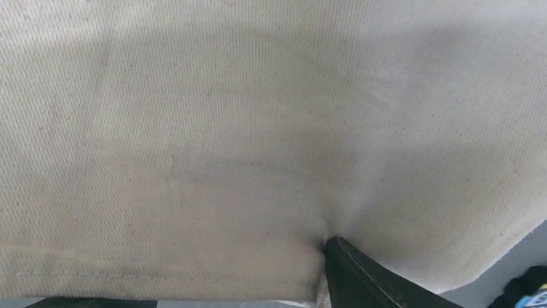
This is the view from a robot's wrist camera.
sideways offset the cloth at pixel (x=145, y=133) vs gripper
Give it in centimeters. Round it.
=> 3 centimeters left
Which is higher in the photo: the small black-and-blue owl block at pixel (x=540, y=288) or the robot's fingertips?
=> the robot's fingertips
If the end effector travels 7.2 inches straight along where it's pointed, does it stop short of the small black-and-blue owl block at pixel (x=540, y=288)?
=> no
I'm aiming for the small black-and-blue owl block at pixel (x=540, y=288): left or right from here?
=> right
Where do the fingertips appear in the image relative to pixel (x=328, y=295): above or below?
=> above
